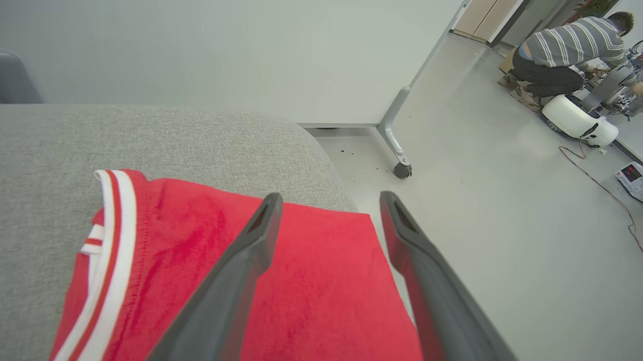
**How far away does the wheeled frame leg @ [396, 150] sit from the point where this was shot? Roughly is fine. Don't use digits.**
Ninety centimetres.

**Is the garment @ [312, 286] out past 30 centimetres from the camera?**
Nope.

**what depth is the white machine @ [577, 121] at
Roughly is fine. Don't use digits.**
One hundred seventy-one centimetres.

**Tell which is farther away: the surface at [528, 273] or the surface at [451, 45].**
The surface at [451, 45].

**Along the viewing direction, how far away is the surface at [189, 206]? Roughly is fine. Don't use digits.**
Sixteen centimetres.

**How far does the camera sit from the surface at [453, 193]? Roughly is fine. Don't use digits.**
Ninety-five centimetres.

